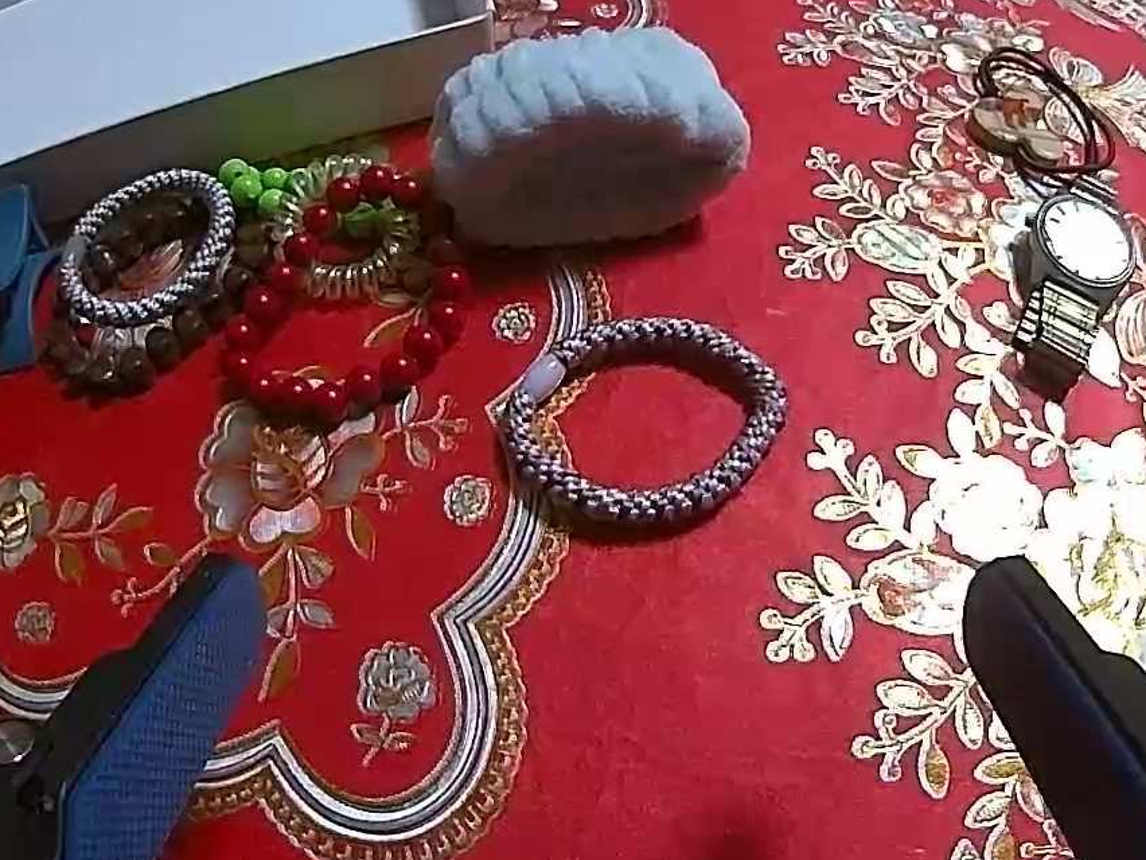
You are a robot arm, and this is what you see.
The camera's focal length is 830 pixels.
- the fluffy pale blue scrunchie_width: 56 mm
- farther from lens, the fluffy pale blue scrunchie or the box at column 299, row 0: the box
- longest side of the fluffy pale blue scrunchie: 81 mm
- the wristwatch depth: 215 mm
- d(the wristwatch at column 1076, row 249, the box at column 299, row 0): 305 mm
